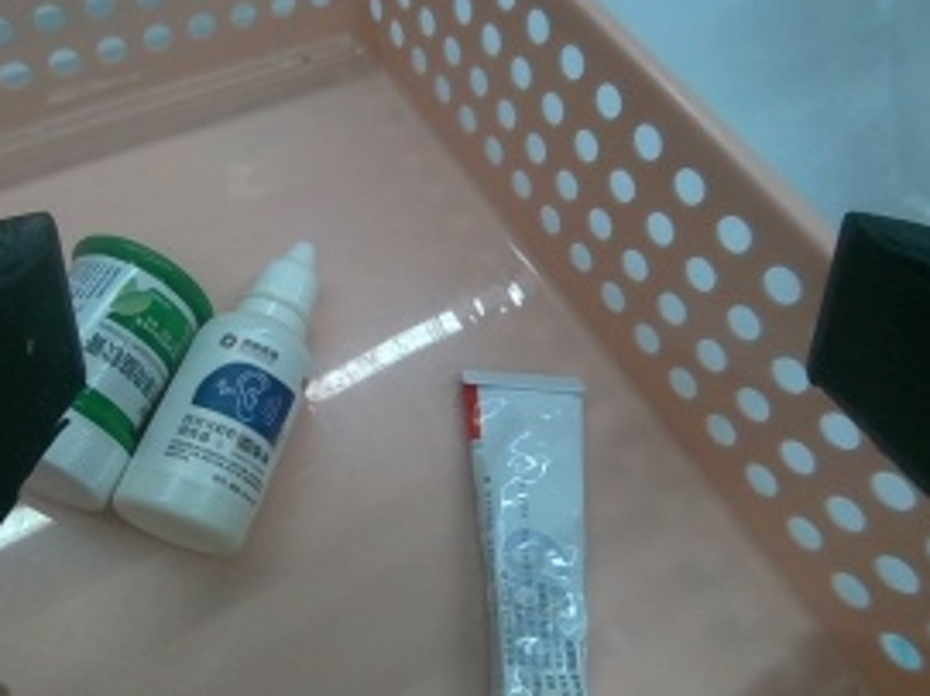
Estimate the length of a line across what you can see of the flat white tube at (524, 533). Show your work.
Physical size ≈ 2.6 cm
Edge pixels: (482, 533), (585, 533)
Size in pixels = 585 - 482 = 103 px
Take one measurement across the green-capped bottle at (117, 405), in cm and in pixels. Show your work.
Physical size ≈ 6.0 cm
Edge pixels: (98, 509), (148, 249)
Size in pixels = √((148 - 98)² + (509 - 249)²) = 265 px
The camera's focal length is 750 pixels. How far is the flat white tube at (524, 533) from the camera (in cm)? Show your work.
Distance = focal length × physical size / size in pixels = 750 × 2.6 / 103 = 18.9 cm
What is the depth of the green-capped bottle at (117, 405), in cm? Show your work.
Distance = focal length × physical size / size in pixels = 750 × 6.0 / 265 = 17.0 cm
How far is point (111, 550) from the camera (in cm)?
17.8
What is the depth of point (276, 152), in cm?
25.0
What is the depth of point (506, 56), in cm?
21.1
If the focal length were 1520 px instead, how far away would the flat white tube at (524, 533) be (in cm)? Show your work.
Distance = focal length × physical size / size in pixels = 1520 × 2.6 / 103 = 38.4 cm
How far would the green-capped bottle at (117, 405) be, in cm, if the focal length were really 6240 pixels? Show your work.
Distance = focal length × physical size / size in pixels = 6240 × 6.0 / 265 = 141.3 cm
